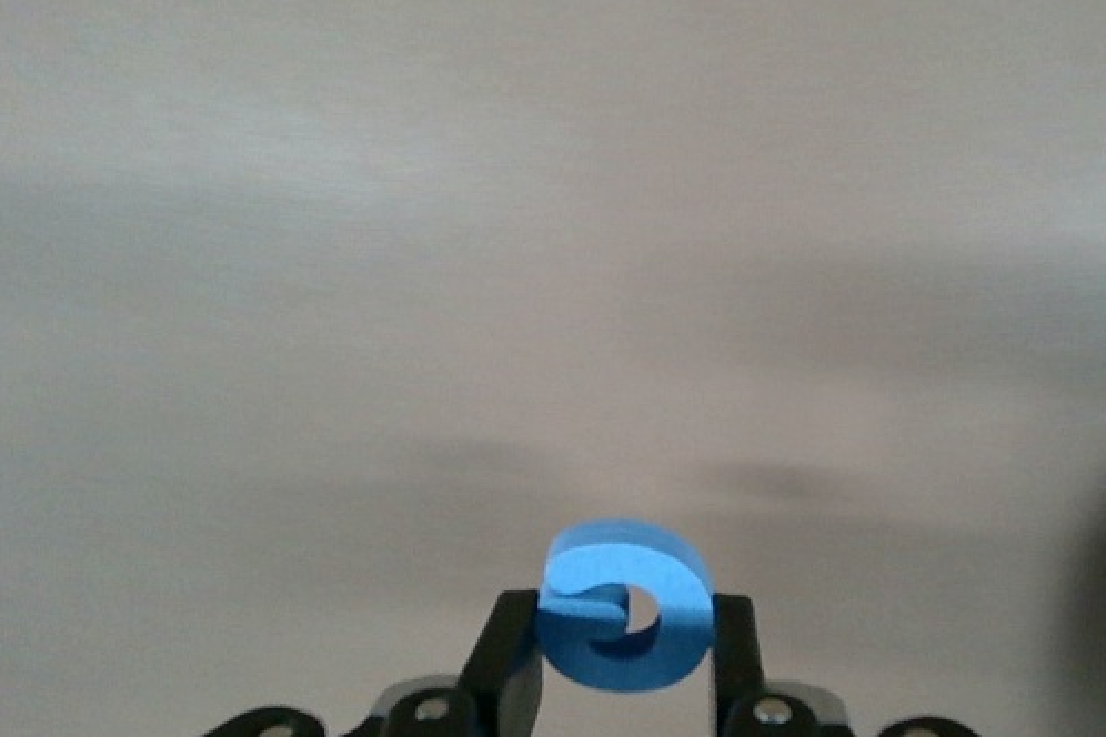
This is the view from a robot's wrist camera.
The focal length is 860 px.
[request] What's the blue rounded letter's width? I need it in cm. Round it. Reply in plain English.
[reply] From the image, the width of the blue rounded letter is estimated at 3 cm.
